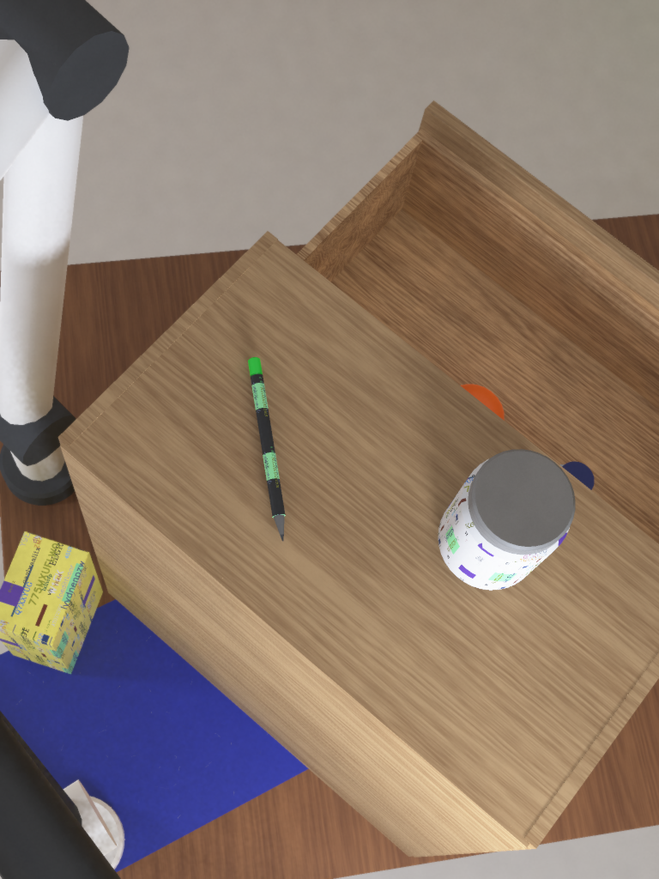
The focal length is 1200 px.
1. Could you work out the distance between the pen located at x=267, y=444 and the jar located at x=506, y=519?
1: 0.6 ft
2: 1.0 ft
1
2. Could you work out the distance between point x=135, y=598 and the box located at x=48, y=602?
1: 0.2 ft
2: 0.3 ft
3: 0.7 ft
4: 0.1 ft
2
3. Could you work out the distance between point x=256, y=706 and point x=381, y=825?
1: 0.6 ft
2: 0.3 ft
1
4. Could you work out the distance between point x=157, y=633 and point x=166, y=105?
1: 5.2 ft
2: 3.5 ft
1
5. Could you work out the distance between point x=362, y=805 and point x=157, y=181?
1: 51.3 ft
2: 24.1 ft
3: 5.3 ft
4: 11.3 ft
3
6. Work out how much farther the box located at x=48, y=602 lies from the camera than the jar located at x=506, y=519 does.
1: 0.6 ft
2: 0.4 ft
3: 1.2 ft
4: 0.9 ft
3
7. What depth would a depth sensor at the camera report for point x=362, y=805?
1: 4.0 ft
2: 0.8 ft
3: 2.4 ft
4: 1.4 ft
1
